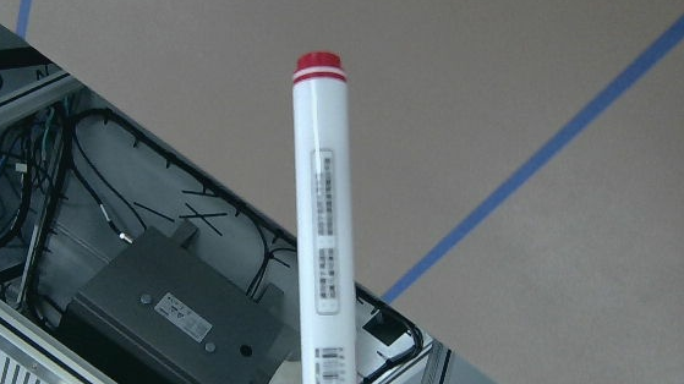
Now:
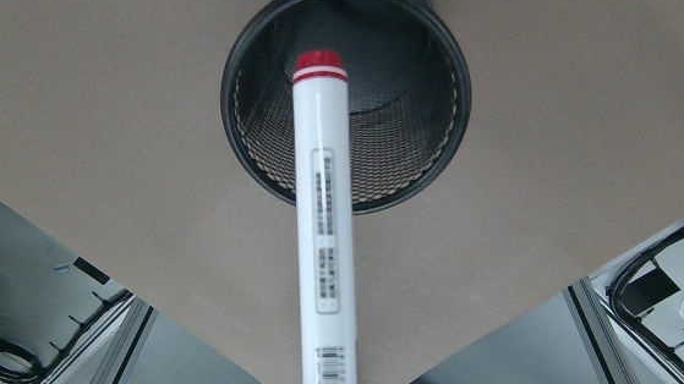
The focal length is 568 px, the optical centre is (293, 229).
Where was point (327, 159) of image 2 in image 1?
moved
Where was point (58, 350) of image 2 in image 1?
out of view
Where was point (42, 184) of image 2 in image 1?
[518, 364]
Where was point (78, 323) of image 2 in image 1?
[361, 378]
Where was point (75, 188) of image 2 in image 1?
[546, 370]
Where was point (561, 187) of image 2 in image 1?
out of view
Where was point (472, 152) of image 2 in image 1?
out of view
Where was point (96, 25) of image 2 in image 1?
[601, 273]
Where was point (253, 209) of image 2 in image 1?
out of view
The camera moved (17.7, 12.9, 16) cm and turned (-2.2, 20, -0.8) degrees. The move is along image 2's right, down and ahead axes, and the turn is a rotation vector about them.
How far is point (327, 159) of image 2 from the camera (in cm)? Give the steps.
Same point in image 1: it moved, so can't triangulate
Depth: about 13.8 cm
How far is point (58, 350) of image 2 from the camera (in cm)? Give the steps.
Same point in image 1: out of view, so can't triangulate
Depth: about 159.5 cm
